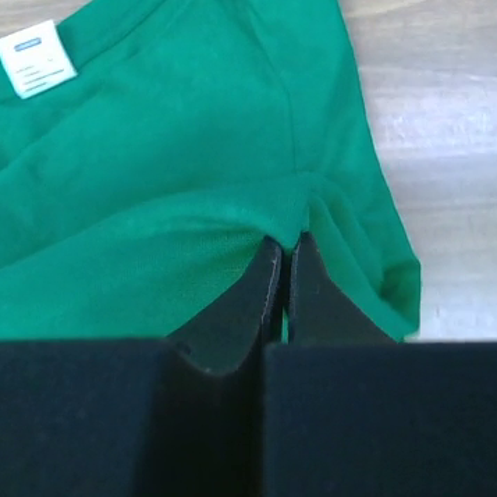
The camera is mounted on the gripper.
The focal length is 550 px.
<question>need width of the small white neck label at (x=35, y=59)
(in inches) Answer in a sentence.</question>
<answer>Side to side, the width of the small white neck label at (x=35, y=59) is about 1.2 in.</answer>
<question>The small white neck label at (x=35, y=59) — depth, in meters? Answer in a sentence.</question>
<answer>The camera sees the small white neck label at (x=35, y=59) at a depth of 0.272 m.</answer>
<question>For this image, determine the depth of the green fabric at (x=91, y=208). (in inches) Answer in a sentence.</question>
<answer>In this image, the depth of the green fabric at (x=91, y=208) is roughly 11.1 in.</answer>
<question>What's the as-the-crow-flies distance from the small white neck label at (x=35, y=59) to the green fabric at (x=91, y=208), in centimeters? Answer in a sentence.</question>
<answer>The small white neck label at (x=35, y=59) and the green fabric at (x=91, y=208) sit about 8.0 cm from each other.</answer>
